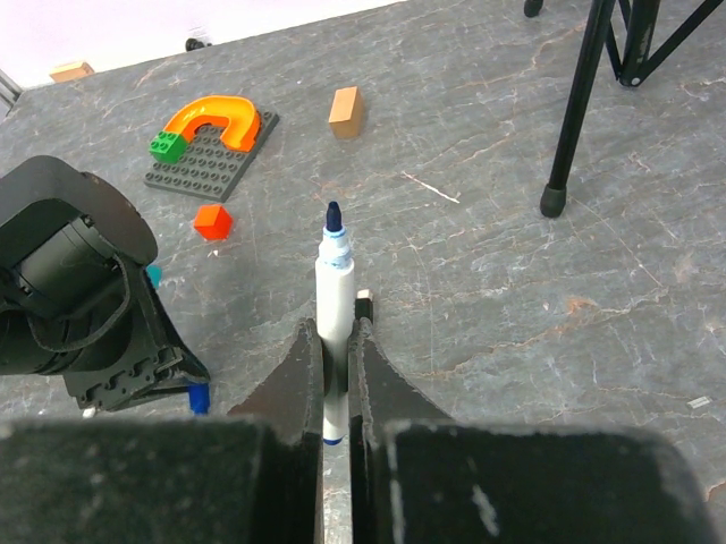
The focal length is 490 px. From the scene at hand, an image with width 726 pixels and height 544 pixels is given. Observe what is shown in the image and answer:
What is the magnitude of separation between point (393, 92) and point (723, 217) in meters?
0.326

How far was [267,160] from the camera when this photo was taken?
537 mm

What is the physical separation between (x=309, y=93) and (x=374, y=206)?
0.207 metres

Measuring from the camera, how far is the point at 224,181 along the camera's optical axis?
20.67 inches

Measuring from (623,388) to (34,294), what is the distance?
1.121 feet

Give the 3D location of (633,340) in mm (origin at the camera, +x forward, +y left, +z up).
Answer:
(333, -181, -46)

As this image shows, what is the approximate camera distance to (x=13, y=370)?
9.71 inches

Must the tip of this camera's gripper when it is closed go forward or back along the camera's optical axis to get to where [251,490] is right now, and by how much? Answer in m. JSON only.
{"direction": "back", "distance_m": 0.116}

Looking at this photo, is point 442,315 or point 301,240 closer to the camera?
point 442,315

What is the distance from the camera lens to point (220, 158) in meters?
0.547

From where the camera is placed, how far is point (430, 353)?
1.211ft

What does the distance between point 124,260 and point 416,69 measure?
0.421 m

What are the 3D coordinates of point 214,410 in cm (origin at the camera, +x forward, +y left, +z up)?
(39.5, 12.1, -11.3)

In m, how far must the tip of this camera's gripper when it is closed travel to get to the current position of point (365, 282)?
0.268

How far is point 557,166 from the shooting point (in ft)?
1.215

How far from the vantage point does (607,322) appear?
1.128 feet

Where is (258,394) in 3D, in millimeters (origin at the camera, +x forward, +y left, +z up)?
(88, 19, -22)

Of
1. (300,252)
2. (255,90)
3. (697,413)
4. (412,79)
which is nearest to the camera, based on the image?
(697,413)

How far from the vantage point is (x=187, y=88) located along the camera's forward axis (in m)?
0.663

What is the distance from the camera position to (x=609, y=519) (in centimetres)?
3.1

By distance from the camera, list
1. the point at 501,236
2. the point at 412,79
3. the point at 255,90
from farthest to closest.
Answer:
the point at 255,90 → the point at 412,79 → the point at 501,236

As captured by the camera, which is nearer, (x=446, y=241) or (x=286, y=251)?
(x=446, y=241)

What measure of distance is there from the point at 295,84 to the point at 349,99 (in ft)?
0.397

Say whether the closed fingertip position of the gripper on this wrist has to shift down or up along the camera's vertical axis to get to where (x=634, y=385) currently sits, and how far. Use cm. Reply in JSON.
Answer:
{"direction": "down", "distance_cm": 5.6}

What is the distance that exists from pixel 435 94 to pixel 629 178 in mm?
210

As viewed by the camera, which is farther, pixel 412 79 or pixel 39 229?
pixel 412 79

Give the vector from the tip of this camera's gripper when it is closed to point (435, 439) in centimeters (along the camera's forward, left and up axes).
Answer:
(-11.6, -1.2, 0.6)
